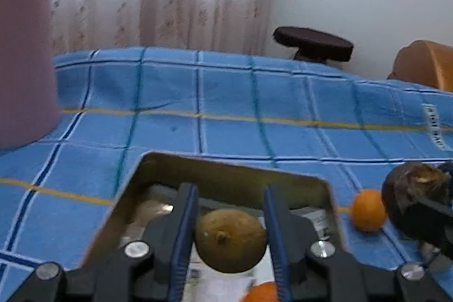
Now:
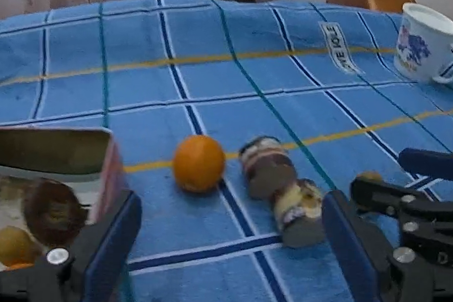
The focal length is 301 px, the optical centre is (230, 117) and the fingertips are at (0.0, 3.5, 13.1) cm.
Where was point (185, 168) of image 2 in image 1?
[364, 214]
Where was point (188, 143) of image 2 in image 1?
[363, 196]
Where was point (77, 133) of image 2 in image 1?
[295, 178]
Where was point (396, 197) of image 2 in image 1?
out of view
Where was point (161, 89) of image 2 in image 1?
[313, 146]
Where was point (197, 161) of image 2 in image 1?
[375, 209]
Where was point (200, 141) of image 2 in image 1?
[372, 194]
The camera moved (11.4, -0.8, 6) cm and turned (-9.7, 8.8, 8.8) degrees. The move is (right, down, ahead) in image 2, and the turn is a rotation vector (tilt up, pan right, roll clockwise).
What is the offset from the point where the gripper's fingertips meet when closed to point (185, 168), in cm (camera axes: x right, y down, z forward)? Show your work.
Same point in image 1: (364, 214)
Lens distortion: too large to triangulate
Depth by eye ~ 18.8 cm
Right of the camera = (x - centre x) * depth / focal length = (185 - 230) * 18.8 / 301 = -2.8 cm
Down from the camera = (y - centre y) * depth / focal length = (168 - 117) * 18.8 / 301 = 3.2 cm
From the fingertips = (right, down, depth) - fingertips = (-2.8, 3.2, 18.8) - (0.0, 3.5, 13.1) = (-2.8, -0.3, 5.7) cm
Between the fingers? no
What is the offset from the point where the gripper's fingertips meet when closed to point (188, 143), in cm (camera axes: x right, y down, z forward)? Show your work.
Same point in image 1: (363, 196)
Lens distortion: too large to triangulate
Depth by eye ~ 19.7 cm
Right of the camera = (x - centre x) * depth / focal length = (188 - 230) * 19.7 / 301 = -2.7 cm
Down from the camera = (y - centre y) * depth / focal length = (143 - 117) * 19.7 / 301 = 1.7 cm
From the fingertips = (right, down, depth) - fingertips = (-2.7, 1.7, 19.7) - (0.0, 3.5, 13.1) = (-2.7, -1.8, 6.6) cm
Between the fingers? no
